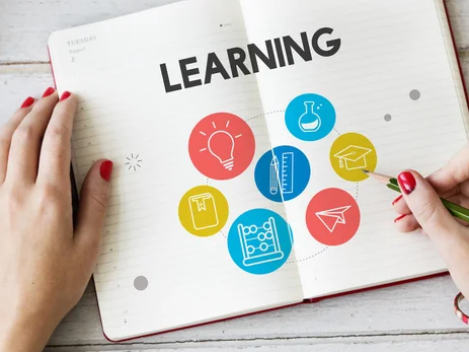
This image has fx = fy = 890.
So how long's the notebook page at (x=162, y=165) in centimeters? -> 21.1 cm
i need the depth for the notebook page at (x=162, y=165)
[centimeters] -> 59.9 cm
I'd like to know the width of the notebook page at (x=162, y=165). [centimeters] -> 13.0 cm
